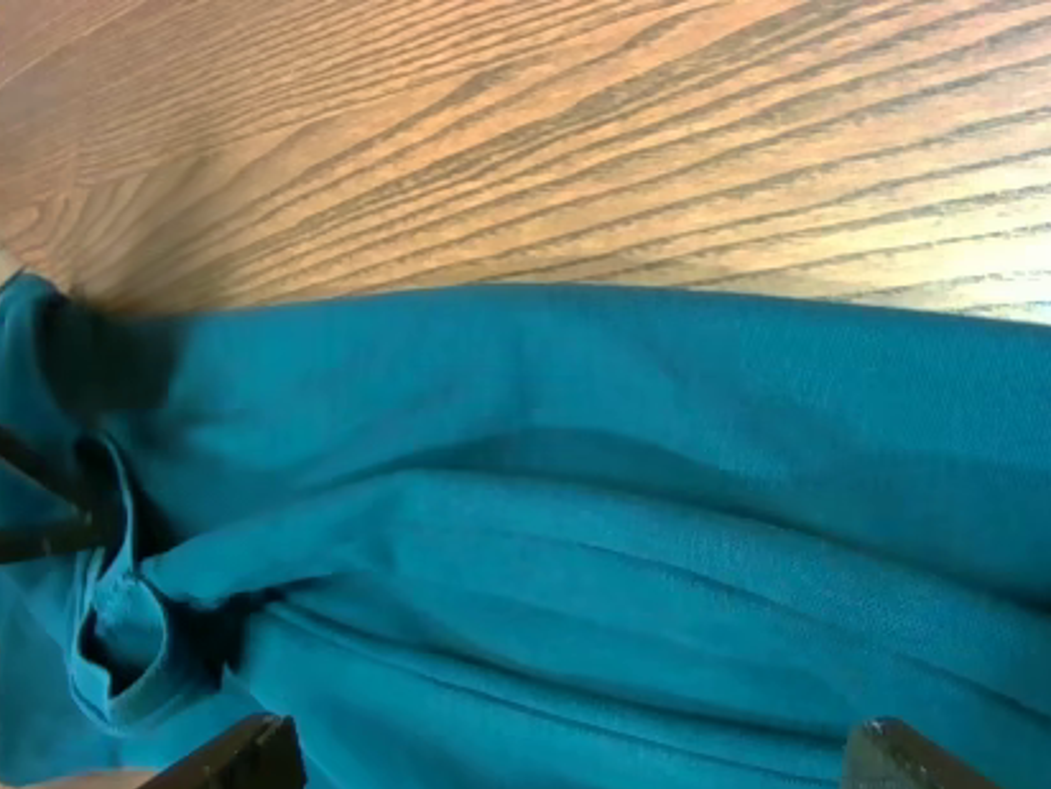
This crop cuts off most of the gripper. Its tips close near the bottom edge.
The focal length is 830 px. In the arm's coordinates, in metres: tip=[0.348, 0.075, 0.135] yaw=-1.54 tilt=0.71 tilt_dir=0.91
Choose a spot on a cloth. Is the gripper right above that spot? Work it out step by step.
Cloth: at (590, 537)
Where the gripper would land: (857, 606)
Gap right in the image ≈ -0.076 m
Gap up in the image ≈ 0.012 m
Image right, in the arm's axes = (cos(yaw), sin(yaw)) = (cos(-1.54), sin(-1.54)) = (0.031, -1.000)
Image up, in the arm's axes = (-sin(yaw), cos(yaw)) = (1.000, 0.031)
Move = gap right · image right + gap up · image up = -0.076 · (0.031, -1.000) + 0.012 · (1.000, 0.031) = (0.010, 0.076) m
Goal = tip + move = (0.348, 0.075) + (0.010, 0.076) = (0.358, 0.151) m
Distance to move = √(0.010² + 0.076²) = 0.077 m
Lined up (within 0.02 m)? 0.077 ≥ 0.02, so no
